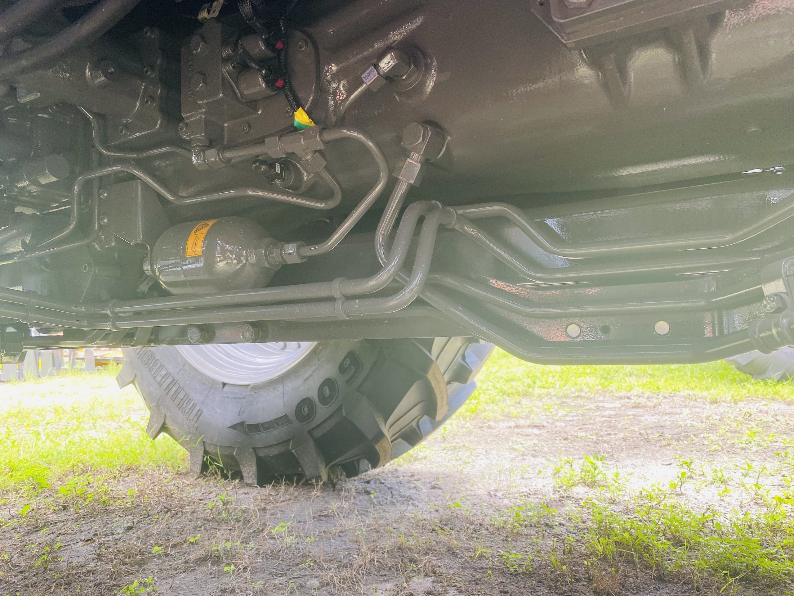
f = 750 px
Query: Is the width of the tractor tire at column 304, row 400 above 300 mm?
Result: yes
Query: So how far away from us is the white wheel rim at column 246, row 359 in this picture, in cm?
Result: Approximately 298.1 cm.
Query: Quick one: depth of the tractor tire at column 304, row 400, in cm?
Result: Looks like 249.2 cm.
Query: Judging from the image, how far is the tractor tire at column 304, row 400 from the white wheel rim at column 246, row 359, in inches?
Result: My estimate is 22.7 in.
